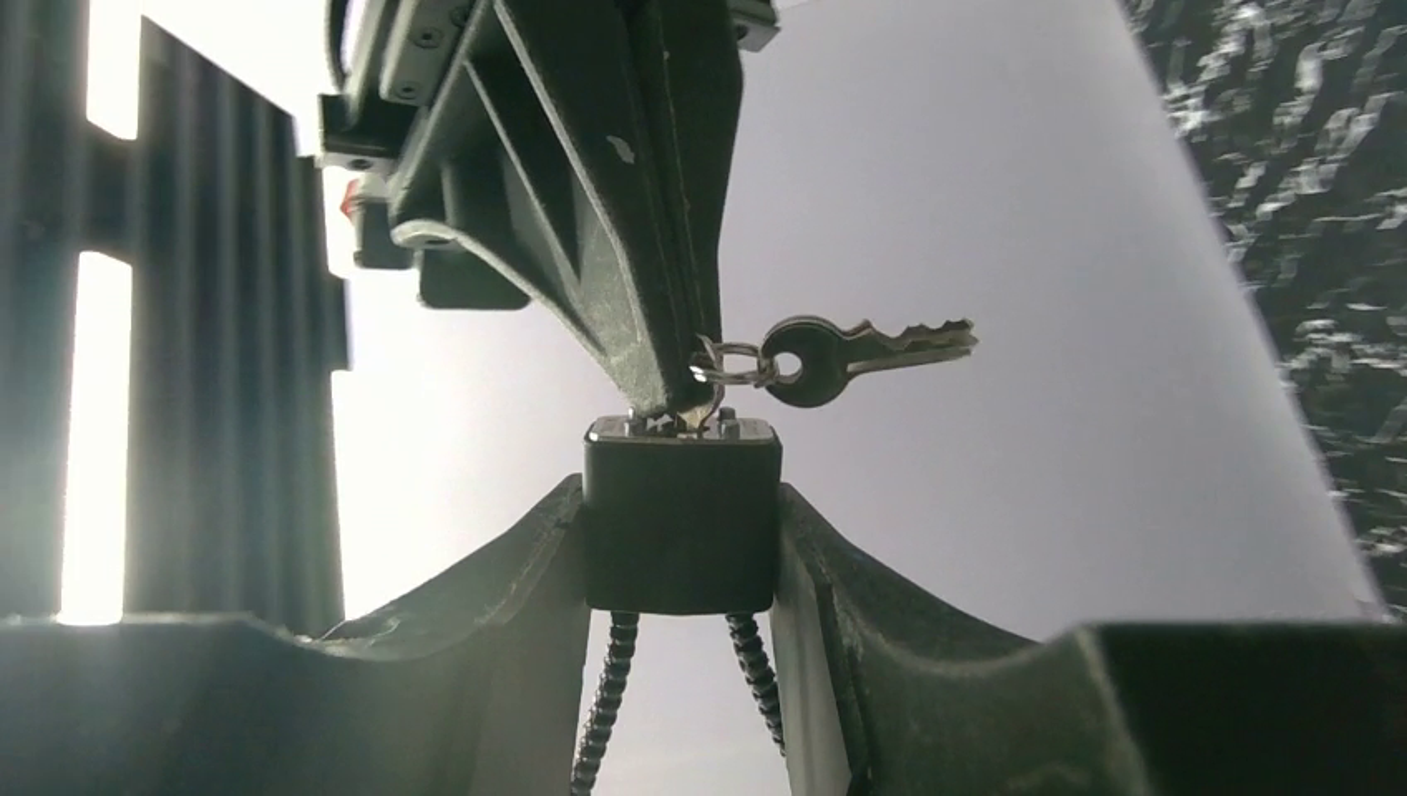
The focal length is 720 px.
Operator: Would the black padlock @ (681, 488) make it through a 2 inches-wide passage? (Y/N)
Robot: Y.
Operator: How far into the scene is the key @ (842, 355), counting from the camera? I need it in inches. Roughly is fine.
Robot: 4 inches.
